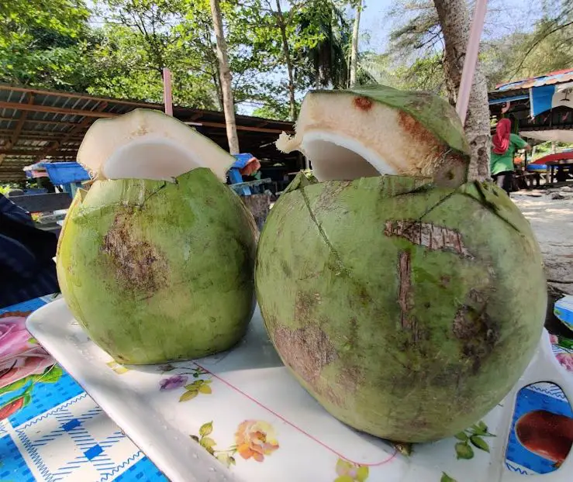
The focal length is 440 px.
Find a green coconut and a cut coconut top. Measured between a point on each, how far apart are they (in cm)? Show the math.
Green coconut: at (401, 295), depth ~ 25.6 cm
Cut coconut top: at (379, 135), depth ~ 28.0 cm
Offset in the image plane ~ 9.9 cm
Depth offset = 28.0 - 25.6 = 2.4 cm
Distance = sqrt(offset in the image plane**2 + depth offset**2) = sqrt(9.9**2 + 2.4**2) = 10.2 cm
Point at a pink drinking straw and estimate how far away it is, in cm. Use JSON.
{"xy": [167, 91], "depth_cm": 46.8}
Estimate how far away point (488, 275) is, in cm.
25.5
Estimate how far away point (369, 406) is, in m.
0.28
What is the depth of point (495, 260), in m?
0.26
